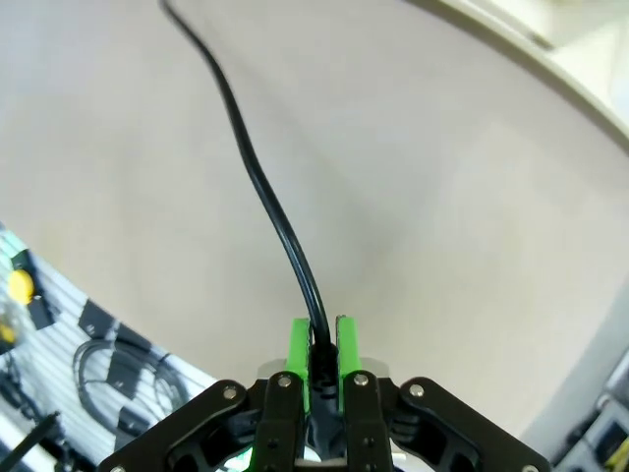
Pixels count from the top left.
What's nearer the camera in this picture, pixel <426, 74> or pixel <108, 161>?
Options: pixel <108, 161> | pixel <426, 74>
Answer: pixel <426, 74>
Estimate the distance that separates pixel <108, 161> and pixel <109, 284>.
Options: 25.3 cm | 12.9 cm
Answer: 12.9 cm
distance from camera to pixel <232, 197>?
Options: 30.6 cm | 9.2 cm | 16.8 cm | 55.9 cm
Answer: 30.6 cm
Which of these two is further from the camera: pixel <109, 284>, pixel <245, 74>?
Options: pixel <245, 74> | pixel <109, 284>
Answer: pixel <109, 284>
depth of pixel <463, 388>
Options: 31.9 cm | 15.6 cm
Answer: 31.9 cm
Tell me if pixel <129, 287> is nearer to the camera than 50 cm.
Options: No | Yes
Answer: Yes
